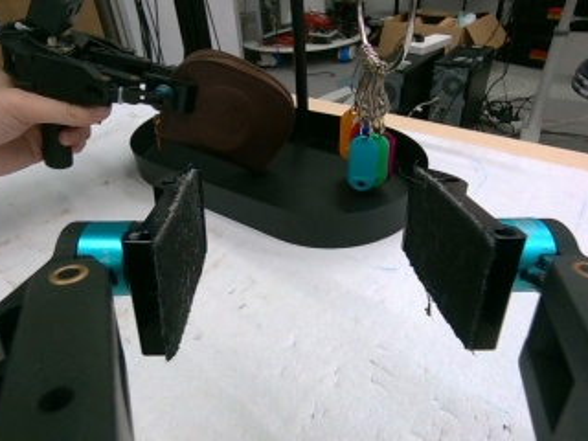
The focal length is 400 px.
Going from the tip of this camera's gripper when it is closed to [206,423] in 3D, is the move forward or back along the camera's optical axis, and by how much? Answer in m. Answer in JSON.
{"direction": "forward", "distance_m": 0.076}

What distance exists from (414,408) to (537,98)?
68.08 inches

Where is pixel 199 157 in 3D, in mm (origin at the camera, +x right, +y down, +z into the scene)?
(-98, -65, 408)

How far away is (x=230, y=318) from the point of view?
0.786 feet

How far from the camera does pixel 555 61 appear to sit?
1.46m

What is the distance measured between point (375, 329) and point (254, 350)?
0.07m

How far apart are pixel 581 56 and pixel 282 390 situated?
5.704ft

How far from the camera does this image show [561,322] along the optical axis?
0.07m

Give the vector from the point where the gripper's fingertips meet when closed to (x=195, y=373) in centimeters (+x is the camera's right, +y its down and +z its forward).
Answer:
(-5.6, 7.6, 9.8)

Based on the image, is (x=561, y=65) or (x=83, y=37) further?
(x=561, y=65)

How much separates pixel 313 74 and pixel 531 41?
1301 mm

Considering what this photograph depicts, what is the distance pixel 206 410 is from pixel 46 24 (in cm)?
28.2

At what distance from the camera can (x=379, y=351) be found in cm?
21.6

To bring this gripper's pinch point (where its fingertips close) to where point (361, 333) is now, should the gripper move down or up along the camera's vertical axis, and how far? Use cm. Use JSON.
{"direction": "down", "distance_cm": 5.7}

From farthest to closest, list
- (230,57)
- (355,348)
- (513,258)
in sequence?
(230,57) > (355,348) > (513,258)

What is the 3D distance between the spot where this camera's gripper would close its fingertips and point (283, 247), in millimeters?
178

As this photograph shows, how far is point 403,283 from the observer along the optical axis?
255 millimetres

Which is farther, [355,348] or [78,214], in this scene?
[78,214]

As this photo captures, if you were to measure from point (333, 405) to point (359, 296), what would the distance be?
0.238ft

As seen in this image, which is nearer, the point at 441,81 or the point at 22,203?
the point at 22,203

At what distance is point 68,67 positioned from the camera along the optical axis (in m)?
0.26

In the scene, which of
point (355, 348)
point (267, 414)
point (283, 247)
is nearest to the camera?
point (267, 414)

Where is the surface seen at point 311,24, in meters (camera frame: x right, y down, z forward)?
(0.118, -1.360, 2.773)

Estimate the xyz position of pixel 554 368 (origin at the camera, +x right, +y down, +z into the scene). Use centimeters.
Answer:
(4.7, 2.7, 7.5)

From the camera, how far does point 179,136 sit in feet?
1.08

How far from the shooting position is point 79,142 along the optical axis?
331mm

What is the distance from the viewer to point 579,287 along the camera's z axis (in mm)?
69
